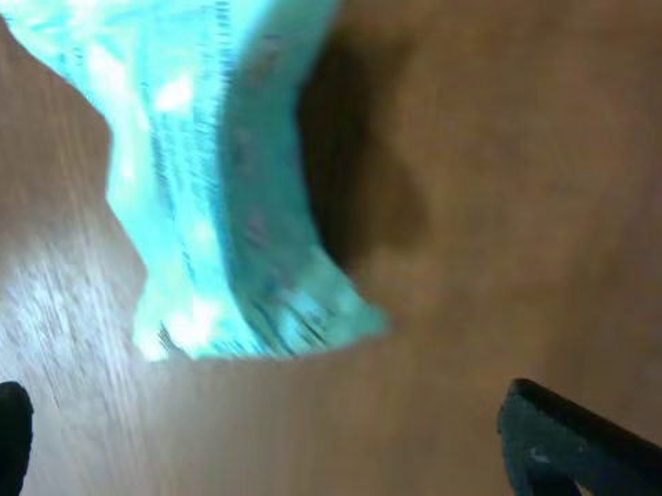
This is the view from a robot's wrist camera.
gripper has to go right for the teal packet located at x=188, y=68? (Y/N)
N
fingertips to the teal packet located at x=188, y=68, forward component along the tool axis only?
About 0.017 m
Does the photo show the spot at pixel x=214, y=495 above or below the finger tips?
Below
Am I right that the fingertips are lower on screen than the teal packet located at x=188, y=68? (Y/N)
Y
